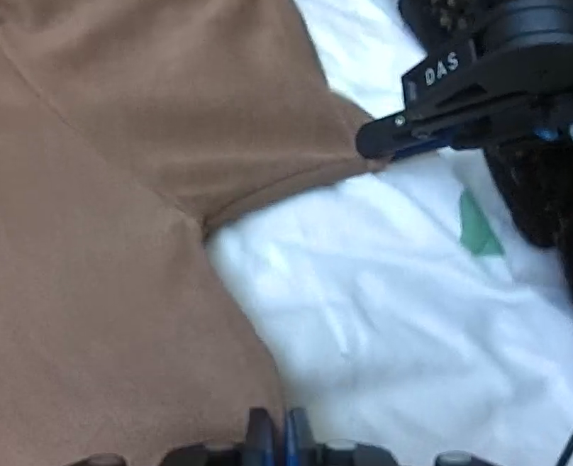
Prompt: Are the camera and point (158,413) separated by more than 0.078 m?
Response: yep

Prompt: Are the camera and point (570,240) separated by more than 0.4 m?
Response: nope

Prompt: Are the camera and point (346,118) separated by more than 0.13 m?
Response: yep

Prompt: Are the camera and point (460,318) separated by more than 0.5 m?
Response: nope

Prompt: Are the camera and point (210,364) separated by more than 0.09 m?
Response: yep

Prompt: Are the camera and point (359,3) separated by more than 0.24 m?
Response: yep

